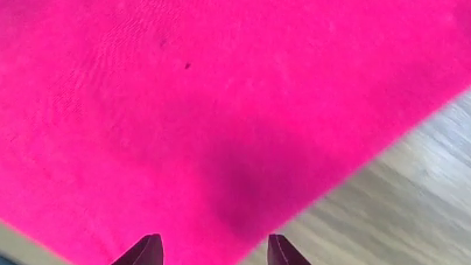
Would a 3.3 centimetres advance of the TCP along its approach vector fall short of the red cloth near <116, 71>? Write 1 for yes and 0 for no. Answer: 1
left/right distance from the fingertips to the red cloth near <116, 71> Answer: Left: 1.3 inches
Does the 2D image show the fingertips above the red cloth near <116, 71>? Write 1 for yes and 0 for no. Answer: 0
